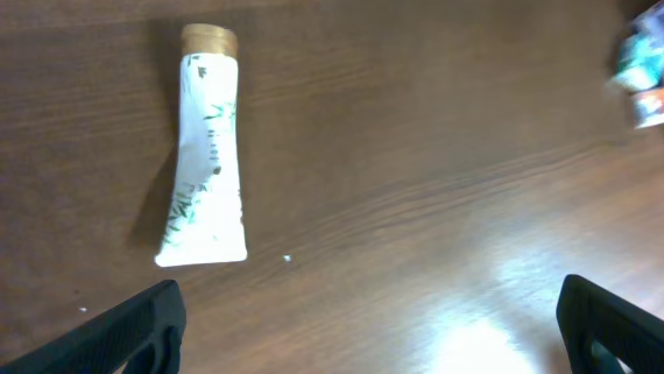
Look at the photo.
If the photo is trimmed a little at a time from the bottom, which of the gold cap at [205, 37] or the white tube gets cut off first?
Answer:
the white tube
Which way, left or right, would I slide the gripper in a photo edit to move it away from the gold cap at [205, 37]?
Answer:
right
